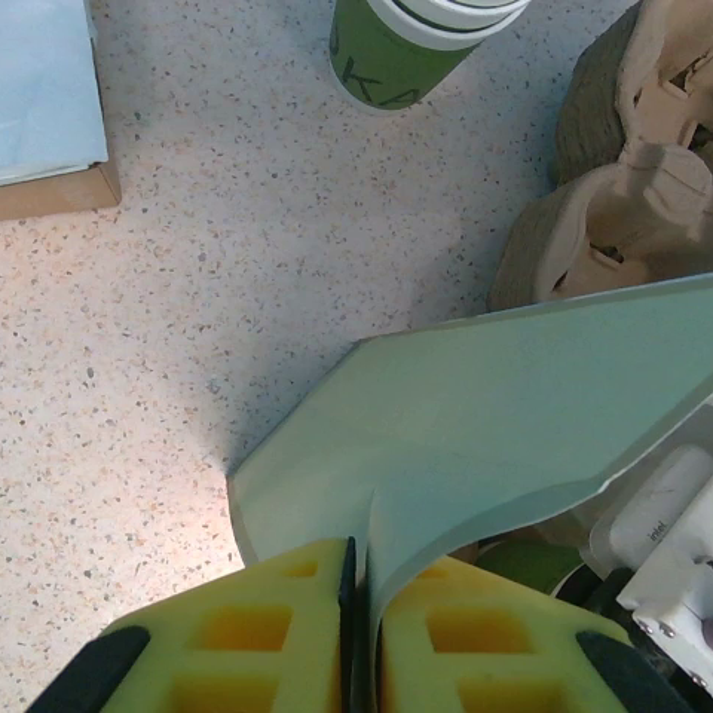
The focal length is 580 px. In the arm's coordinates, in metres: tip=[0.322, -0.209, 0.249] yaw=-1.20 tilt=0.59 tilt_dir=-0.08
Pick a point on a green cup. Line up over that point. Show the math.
Green cup: at (398, 45)
Where the gripper would land: (244, 439)
Error right in the picture ≈ 0.059 m
Error up in the picture ≈ 0.183 m
Picture right, in the arm's axes = (cos(yaw), sin(yaw)) = (cos(-1.20), sin(-1.20)) = (0.362, -0.932)
Picture up, in the arm's axes = (-sin(yaw), cos(yaw)) = (0.932, 0.362)
Move = error right × picture right + error up × picture up = 0.059 × (0.362, -0.932) + 0.183 × (0.932, 0.362) = (0.192, 0.011) m
Goal = tip + move = (0.322, -0.209) + (0.192, 0.011) = (0.514, -0.198) m
Length of the move = √(0.192² + 0.011²) = 0.192 m
Lined up to begin with (within 0.02 m)? 0.192 ≥ 0.02, so no
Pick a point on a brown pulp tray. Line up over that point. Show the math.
Brown pulp tray: at (651, 164)
Where the gripper would land: (244, 439)
Error right in the picture ≈ 0.186 m
Error up in the picture ≈ 0.138 m
Picture right, in the arm's axes = (cos(yaw), sin(yaw)) = (cos(-1.20), sin(-1.20)) = (0.362, -0.932)
Picture up, in the arm's axes = (-sin(yaw), cos(yaw)) = (0.932, 0.362)
Move = error right × picture right + error up × picture up = 0.186 × (0.362, -0.932) + 0.138 × (0.932, 0.362) = (0.196, -0.123) m
Goal = tip + move = (0.322, -0.209) + (0.196, -0.123) = (0.518, -0.332) m
Length of the move = √(0.196² + (-0.123)²) = 0.231 m
Lined up to begin with (within 0.02 m)? 0.231 ≥ 0.02, so no
